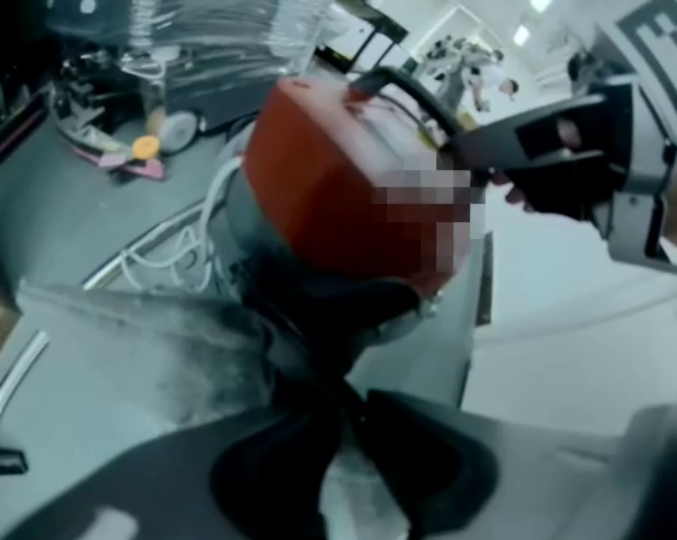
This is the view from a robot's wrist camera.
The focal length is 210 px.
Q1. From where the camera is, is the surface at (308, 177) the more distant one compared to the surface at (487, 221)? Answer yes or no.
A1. No.

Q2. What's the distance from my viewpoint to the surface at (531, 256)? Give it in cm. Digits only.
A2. 85.0

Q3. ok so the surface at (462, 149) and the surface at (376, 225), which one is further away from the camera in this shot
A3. surface at (462, 149)

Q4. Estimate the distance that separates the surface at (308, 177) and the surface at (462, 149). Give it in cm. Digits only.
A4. 10.1

